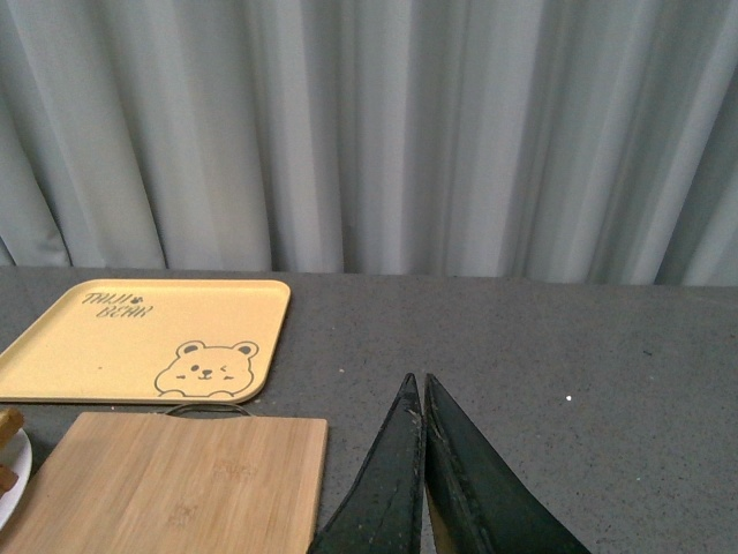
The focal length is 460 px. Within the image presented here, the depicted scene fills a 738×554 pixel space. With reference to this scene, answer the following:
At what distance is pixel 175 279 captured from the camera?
65.6 cm

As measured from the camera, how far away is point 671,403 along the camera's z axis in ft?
1.53

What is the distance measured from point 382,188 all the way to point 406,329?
0.20 metres

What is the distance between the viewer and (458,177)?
2.124ft

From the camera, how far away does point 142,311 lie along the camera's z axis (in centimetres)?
60.4

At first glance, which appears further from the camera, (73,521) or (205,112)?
(205,112)

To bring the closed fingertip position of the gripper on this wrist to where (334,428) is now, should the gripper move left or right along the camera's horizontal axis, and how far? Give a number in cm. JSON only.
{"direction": "left", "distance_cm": 4.1}

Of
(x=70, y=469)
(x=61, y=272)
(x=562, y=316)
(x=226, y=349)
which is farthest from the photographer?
(x=61, y=272)

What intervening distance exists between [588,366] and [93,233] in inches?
26.77

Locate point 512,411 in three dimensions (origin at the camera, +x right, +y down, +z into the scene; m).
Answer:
(0.143, 0.128, 0.458)

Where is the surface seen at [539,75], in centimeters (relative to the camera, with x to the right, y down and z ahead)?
(20.5, -25.1, 55.2)

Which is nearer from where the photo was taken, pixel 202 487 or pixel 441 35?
pixel 202 487

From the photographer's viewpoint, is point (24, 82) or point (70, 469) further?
point (24, 82)

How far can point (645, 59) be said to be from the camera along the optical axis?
530mm

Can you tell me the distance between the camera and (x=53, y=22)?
0.50m

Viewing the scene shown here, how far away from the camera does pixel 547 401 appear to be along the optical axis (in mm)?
469

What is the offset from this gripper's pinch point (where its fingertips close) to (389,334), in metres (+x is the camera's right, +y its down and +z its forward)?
(0.016, 0.040, 0.466)

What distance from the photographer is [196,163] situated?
0.60 m

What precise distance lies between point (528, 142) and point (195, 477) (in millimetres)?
536

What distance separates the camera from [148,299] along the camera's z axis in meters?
0.63

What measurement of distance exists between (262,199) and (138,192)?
0.551ft

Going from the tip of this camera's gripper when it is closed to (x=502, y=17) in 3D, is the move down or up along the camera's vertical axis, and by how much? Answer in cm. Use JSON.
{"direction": "up", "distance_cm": 32.6}

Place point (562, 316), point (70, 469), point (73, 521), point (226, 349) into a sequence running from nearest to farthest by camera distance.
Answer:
point (73, 521) < point (70, 469) < point (226, 349) < point (562, 316)

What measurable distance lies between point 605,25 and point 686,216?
294mm

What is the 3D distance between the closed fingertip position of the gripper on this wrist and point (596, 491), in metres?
0.37

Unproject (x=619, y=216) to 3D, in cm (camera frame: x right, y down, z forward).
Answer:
(36.1, -9.6, 65.8)

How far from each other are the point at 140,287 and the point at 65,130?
8.68 inches
